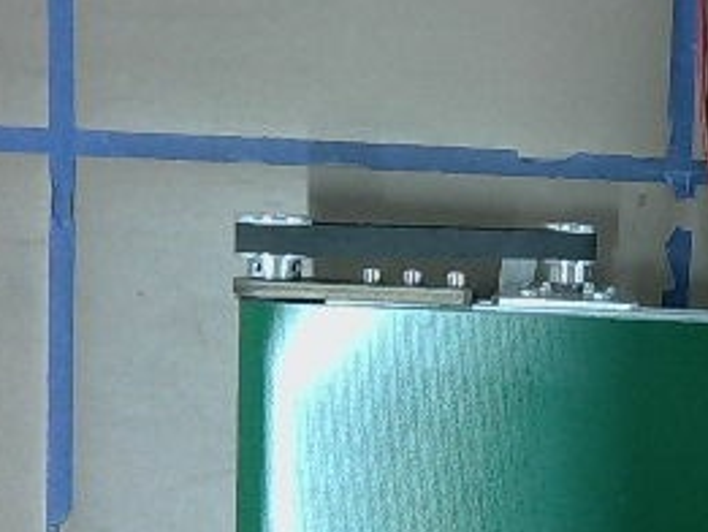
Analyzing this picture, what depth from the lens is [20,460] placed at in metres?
0.526

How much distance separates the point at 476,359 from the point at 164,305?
148 mm

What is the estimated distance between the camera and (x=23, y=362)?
0.522 m

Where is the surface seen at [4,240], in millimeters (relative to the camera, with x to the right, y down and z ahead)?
(-134, -10, 518)

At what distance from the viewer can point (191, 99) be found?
1.641ft

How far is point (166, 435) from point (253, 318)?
0.106 m

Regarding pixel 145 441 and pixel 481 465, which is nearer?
pixel 481 465

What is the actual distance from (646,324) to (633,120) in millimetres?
101

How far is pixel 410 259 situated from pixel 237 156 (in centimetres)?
9.6

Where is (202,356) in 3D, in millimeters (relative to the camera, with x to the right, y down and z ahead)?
(-59, 36, 509)

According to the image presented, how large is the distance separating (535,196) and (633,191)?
0.038m

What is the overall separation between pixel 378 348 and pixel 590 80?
0.451 feet

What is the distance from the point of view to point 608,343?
40.7 centimetres

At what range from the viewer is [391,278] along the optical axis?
1.410 ft

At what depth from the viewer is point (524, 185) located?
18.94 inches

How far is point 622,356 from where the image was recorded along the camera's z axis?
407 mm

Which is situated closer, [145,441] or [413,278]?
[413,278]

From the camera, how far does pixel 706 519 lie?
1.330ft

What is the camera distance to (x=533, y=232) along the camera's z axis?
1.440ft

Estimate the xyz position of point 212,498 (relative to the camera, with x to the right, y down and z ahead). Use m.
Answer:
(-0.055, 0.093, 0.514)
